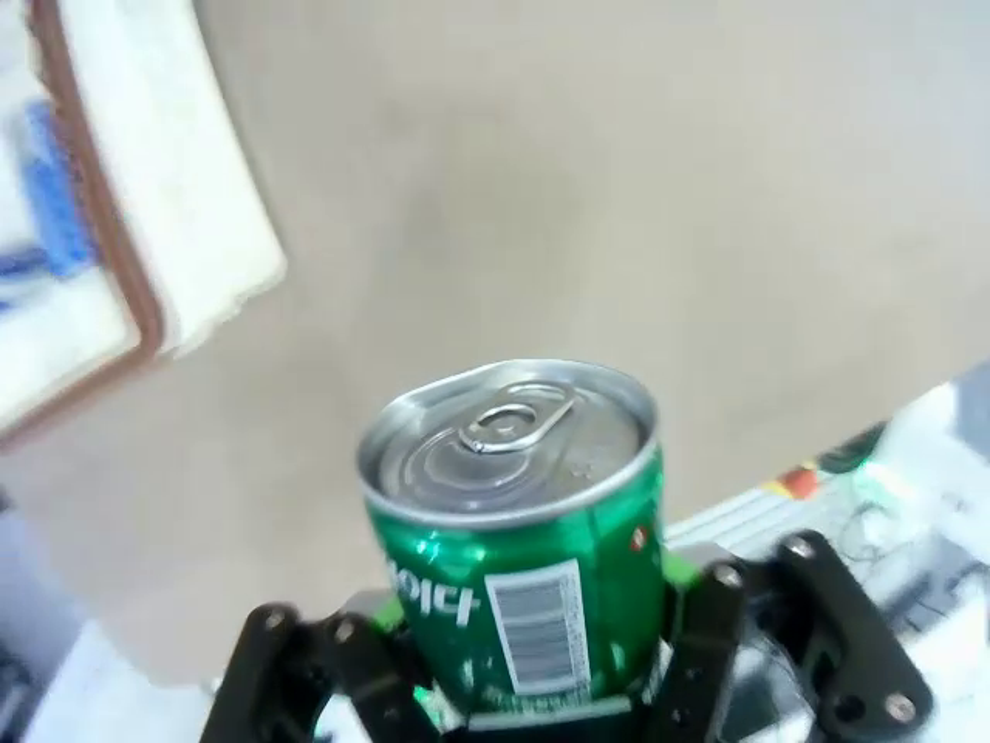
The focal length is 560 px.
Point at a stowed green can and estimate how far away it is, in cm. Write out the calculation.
Position in the image: (514, 472)
Opposite edges: (379, 538), (659, 532)
Span in the image = sqrt((659 - 379)^2 + (538 - 532)^2) = 280 px
Physical span: about 5.1 cm
Distance from the camera = focal length * physical span / span in the image = 560 * 5.1 / 280 = 10.2 cm
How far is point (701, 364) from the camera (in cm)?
44.5
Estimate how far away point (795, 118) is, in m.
0.378
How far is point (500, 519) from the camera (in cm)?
8.4
